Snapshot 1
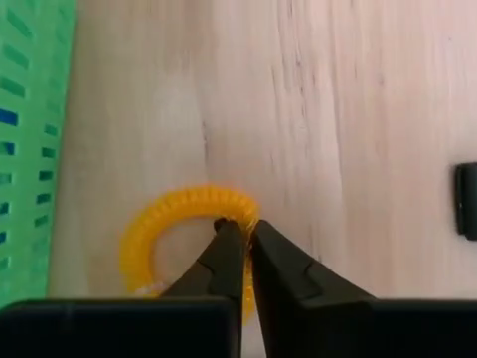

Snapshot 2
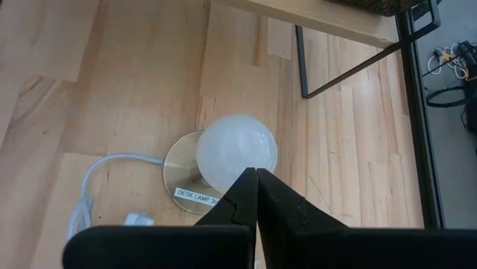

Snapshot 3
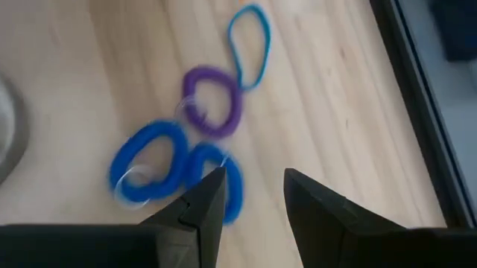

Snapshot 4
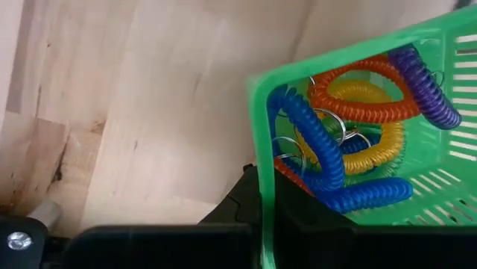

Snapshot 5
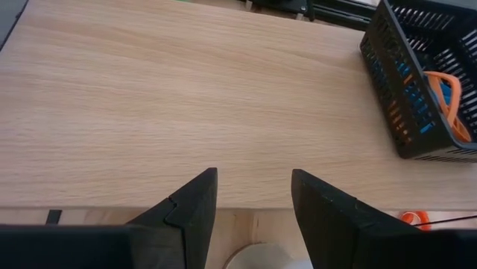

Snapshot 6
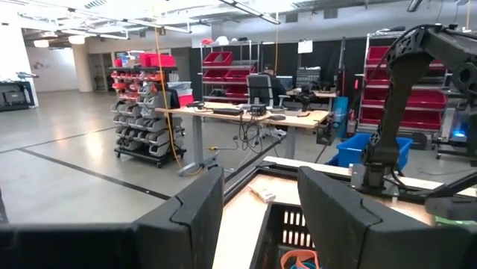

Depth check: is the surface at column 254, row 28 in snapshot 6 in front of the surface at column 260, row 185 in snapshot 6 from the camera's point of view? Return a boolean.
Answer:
False
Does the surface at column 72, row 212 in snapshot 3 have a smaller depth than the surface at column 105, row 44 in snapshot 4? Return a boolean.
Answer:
False
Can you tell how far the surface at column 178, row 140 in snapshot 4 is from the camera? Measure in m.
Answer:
0.141 m
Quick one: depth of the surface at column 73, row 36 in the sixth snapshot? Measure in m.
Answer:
5.276 m
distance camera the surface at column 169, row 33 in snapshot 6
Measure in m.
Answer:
5.719 m
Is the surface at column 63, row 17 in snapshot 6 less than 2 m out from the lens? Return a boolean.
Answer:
False
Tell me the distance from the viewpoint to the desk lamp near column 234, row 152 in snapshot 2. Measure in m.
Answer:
0.159 m
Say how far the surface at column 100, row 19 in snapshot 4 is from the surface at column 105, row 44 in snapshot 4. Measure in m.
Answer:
0.011 m
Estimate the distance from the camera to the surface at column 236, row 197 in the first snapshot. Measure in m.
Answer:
0.108 m
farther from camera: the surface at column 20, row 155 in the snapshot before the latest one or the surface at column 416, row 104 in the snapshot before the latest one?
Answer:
The surface at column 416, row 104 in the snapshot before the latest one
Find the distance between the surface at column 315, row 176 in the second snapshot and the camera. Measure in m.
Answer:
0.343 m
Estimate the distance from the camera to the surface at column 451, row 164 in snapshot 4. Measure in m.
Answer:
0.169 m
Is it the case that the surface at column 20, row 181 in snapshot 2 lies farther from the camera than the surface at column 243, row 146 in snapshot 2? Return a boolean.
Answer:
True
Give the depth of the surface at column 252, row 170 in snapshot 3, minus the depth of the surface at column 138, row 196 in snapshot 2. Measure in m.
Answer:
-0.075 m
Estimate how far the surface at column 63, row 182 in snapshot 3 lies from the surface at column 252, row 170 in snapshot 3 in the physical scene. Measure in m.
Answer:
0.123 m
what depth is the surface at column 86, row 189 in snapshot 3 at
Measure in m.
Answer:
0.146 m
